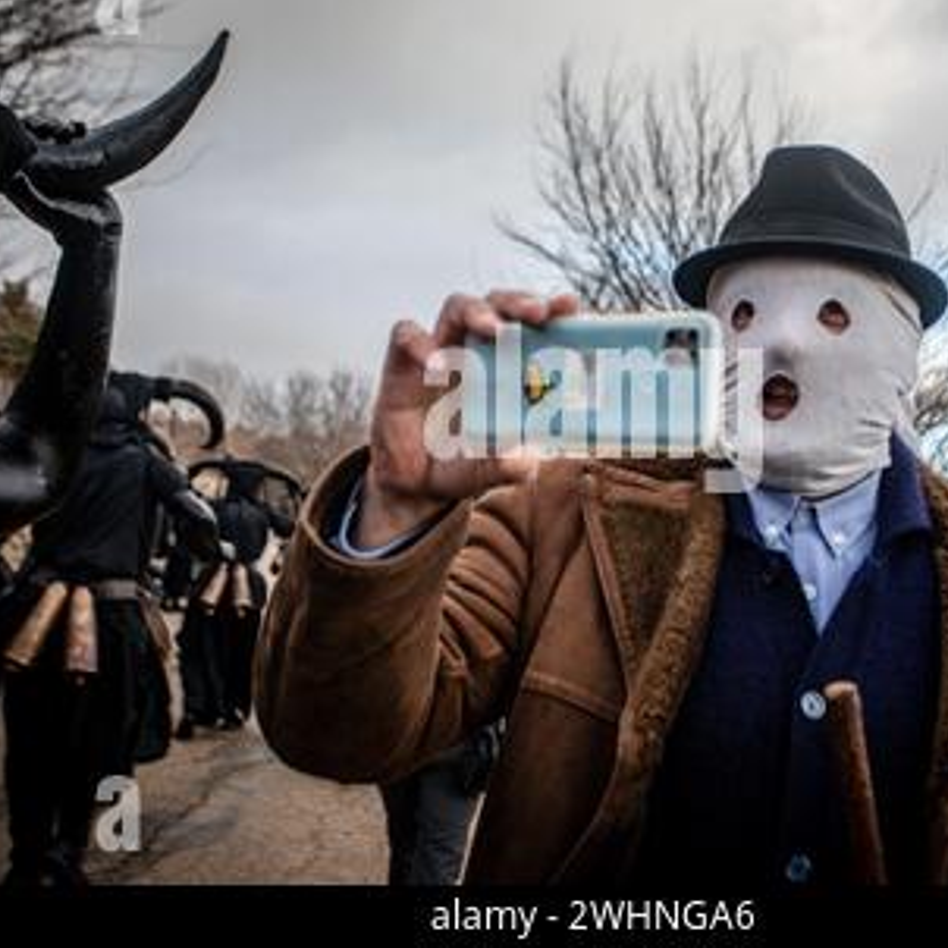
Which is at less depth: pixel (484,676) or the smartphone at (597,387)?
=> That's the smartphone at (597,387).
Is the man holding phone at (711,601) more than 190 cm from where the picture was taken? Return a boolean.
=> False
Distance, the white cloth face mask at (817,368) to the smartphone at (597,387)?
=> 34.6 cm
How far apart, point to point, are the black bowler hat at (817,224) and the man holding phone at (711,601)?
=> My estimate is 37.7 cm.
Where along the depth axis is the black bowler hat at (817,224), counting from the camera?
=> The camera is 118.9 cm from the black bowler hat at (817,224).
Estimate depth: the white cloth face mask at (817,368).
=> I'd say 116.1 cm.
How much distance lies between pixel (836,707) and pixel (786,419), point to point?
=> Best guess: 28.8 cm.
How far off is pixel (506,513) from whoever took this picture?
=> Depth: 114.6 cm.
